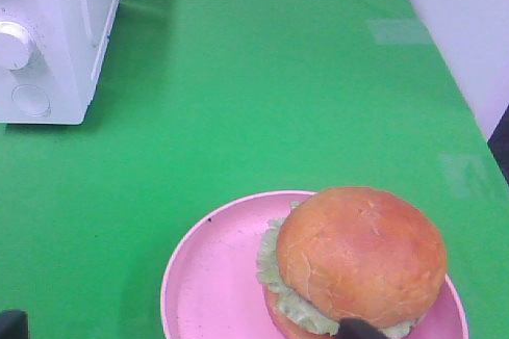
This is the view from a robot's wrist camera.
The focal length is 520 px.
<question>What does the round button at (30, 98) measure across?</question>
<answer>3.4 centimeters</answer>
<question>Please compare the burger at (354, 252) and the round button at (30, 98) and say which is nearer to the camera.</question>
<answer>the burger</answer>
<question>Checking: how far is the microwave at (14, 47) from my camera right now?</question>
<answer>43.2 centimeters</answer>
